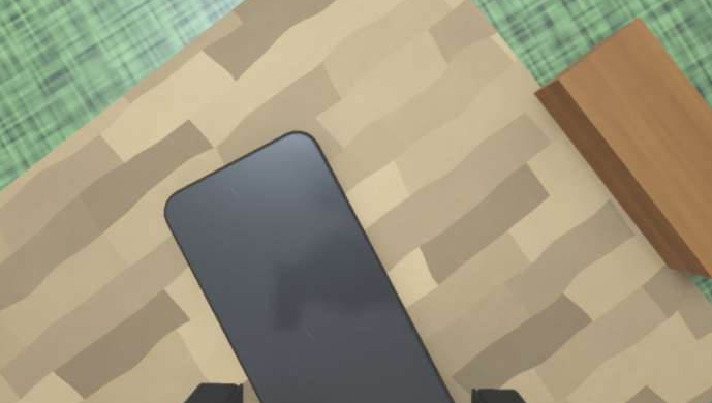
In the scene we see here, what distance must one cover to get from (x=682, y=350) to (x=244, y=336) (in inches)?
7.77

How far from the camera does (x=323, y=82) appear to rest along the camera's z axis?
0.242m

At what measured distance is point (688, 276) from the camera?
0.802 feet

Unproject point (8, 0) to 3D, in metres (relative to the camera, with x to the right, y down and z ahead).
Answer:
(-0.159, -0.092, 0.241)

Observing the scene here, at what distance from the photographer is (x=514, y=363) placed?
0.244 m

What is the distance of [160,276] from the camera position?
0.242 m

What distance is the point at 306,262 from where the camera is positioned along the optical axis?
235 millimetres

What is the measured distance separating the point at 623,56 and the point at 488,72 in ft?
0.180

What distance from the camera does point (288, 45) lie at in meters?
0.242

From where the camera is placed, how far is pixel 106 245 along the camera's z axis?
0.794ft

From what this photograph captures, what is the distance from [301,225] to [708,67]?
0.648 ft

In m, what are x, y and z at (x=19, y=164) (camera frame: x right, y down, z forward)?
(-0.155, -0.017, 0.242)

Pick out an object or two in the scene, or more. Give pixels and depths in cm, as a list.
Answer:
- phone [309,301]: 23.5 cm
- block [662,153]: 21.4 cm

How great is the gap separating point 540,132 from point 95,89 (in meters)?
0.204

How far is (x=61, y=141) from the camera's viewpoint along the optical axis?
24.2 cm
